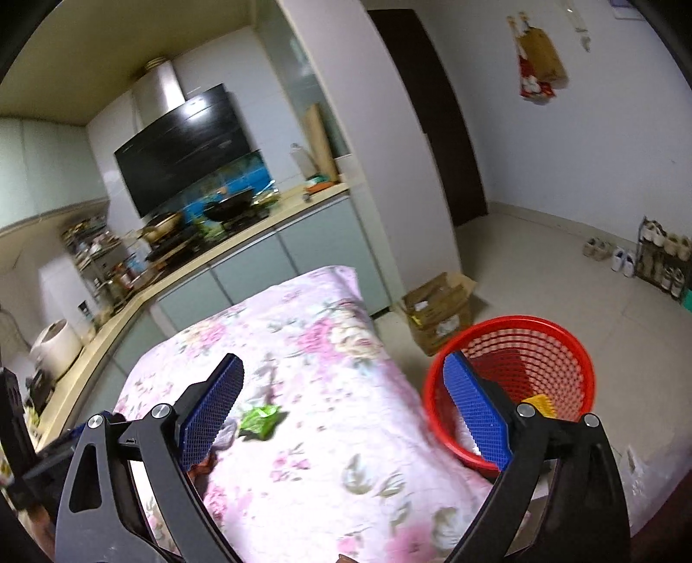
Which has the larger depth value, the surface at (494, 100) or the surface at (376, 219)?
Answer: The surface at (494, 100).
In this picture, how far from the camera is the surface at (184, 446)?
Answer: 0.06 m.
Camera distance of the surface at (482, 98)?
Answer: 1.49 m.
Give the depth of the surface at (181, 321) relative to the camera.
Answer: 1.19 m.
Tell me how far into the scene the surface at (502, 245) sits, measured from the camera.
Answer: 1.63 m.
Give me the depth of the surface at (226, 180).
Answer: 1.51 m.
